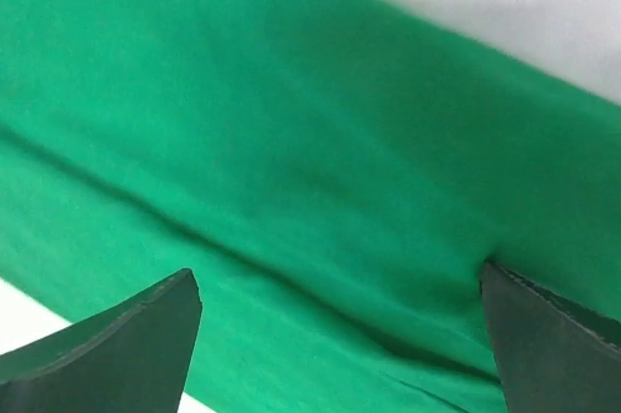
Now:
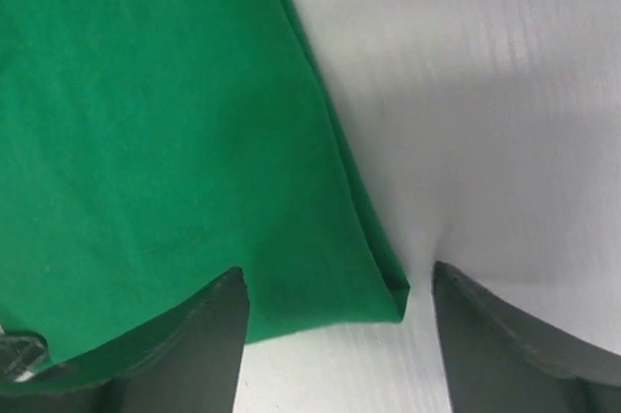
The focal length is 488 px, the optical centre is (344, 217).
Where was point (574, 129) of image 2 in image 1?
out of view
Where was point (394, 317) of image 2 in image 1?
moved
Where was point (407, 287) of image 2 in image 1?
moved
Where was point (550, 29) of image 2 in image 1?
out of view
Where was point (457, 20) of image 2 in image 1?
out of view
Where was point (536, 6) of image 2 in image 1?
out of view
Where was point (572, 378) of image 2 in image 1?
on the gripper
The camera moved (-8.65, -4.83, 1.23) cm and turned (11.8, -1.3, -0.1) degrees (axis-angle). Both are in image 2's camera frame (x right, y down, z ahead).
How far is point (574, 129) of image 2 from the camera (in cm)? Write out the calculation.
In image 1: out of view, so can't triangulate
Estimated depth ≈ 12.8 cm
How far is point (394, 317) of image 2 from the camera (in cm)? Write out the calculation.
In image 1: it moved, so can't triangulate
Estimated depth ≈ 16.5 cm
